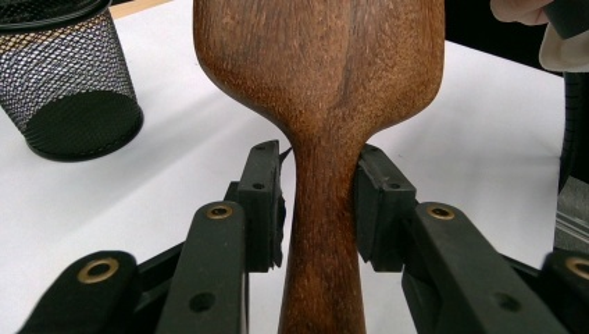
depth to the spot at pixel (34,302) - 15cm
viewer distance to the spot at pixel (254,183) - 8cm
farther from viewpoint the spot at pixel (49,273) vs the handle - the spot at pixel (49,273)
